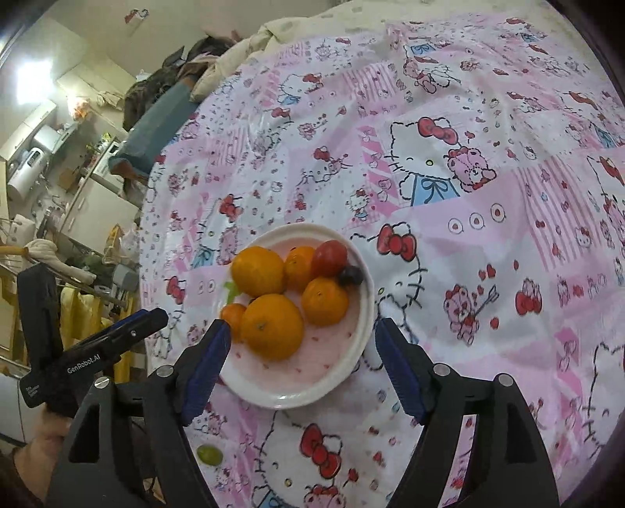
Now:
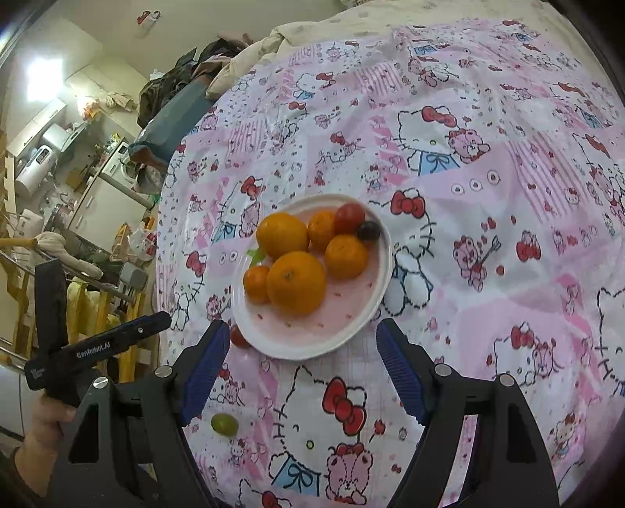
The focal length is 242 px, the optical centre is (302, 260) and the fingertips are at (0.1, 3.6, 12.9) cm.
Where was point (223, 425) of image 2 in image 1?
[208, 455]
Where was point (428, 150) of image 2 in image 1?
[424, 173]
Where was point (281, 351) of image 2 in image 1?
[257, 397]
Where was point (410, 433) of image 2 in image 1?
[381, 486]
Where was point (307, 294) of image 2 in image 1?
[283, 341]
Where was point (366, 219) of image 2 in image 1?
[348, 262]
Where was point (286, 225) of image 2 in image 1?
[260, 264]
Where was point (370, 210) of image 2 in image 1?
[353, 250]
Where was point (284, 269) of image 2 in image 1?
[257, 318]
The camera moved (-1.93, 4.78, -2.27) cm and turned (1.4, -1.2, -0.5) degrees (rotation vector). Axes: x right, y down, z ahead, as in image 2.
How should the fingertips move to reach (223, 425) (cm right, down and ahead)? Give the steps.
Same point in image 1: (208, 455)
Lens distortion: too large to triangulate
Depth ≈ 21.4 cm
Right of the camera ≈ -9.0 cm
Down from the camera ≈ 18.6 cm
From the fingertips = (right, down, depth) - fingertips = (-9.0, 18.6, 21.4) - (0.1, 3.6, 12.9) = (-9.1, 15.0, 8.5) cm
Would closing now pinch that exact spot? no
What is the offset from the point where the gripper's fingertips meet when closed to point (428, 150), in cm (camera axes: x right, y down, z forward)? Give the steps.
Same point in image 1: (424, 173)
Lens distortion: too large to triangulate
Depth ≈ 24.2 cm
Right of the camera ≈ 15.3 cm
Down from the camera ≈ -13.3 cm
From the fingertips = (right, down, depth) - fingertips = (15.3, -13.3, 24.2) - (0.1, 3.6, 12.9) = (15.2, -16.9, 11.3) cm
Would closing now pinch that exact spot? no
